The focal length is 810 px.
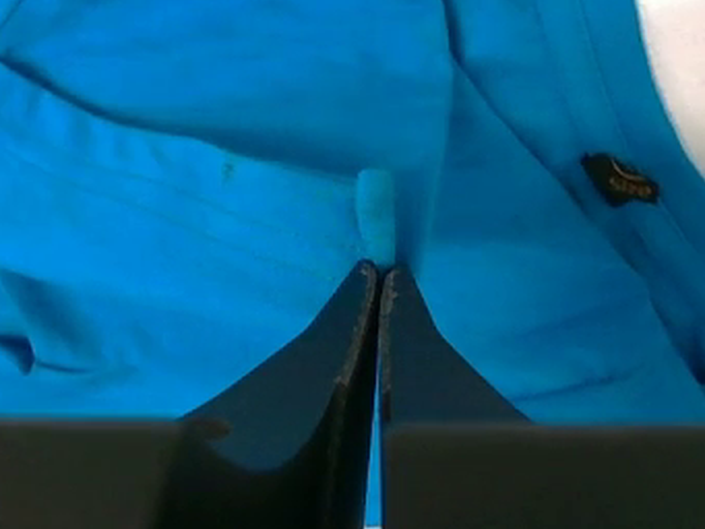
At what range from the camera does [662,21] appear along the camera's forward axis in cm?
18.7

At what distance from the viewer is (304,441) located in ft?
0.24

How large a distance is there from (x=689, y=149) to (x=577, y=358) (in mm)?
67

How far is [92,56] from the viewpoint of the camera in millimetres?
226

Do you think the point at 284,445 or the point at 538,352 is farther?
the point at 538,352

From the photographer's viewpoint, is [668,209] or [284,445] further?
[668,209]

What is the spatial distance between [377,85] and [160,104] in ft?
0.20

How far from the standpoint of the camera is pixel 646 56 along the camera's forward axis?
0.19 m

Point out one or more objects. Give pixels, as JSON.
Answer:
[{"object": "blue cloth", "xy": [377, 211]}]

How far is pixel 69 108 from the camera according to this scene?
23.2 centimetres

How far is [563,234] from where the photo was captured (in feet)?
0.71

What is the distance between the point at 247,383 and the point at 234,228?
14.4cm

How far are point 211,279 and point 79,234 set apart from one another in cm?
4.3

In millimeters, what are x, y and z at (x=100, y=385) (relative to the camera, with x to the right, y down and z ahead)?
(-85, 40, 287)

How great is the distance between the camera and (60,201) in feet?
0.81

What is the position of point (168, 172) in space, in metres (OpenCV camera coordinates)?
(-0.052, -0.026, 0.233)

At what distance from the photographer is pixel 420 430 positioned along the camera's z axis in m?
0.04

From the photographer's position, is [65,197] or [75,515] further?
[65,197]
